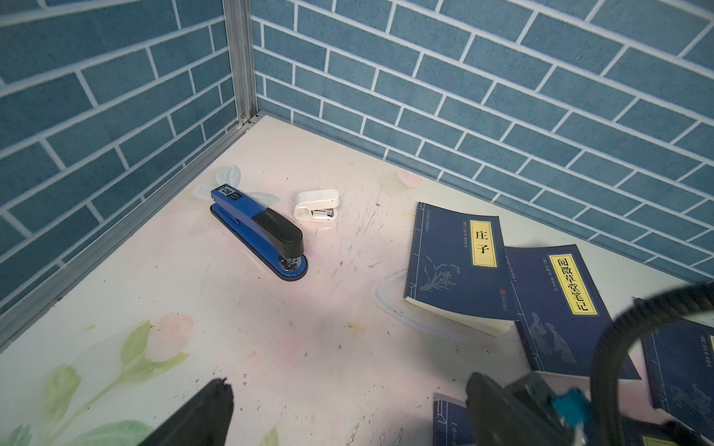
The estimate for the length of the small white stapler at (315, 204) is 61 millimeters.
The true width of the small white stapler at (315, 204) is 42 millimeters.
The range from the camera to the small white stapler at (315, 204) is 347 millimeters.
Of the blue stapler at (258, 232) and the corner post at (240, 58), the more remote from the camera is the corner post.
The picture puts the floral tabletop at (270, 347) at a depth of 259 millimeters.
